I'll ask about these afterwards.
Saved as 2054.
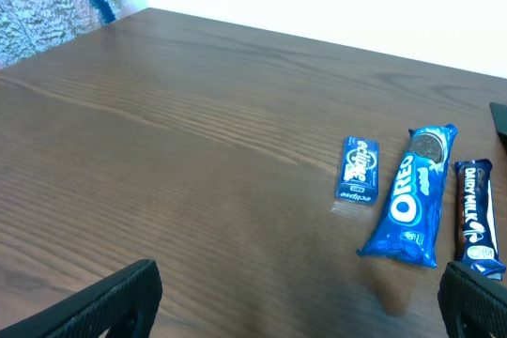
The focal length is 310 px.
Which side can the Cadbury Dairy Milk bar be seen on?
Right.
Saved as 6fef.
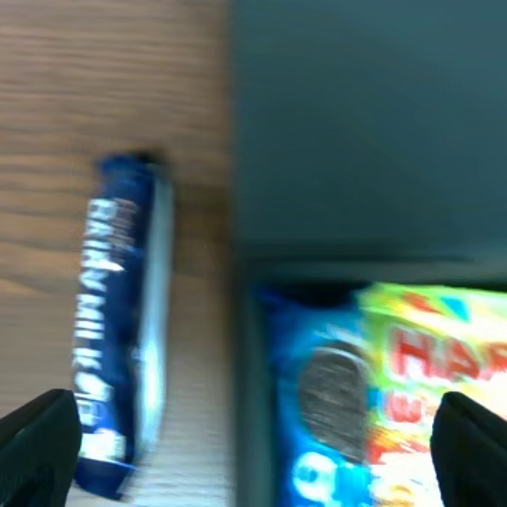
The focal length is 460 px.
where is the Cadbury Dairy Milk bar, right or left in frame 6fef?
Left.
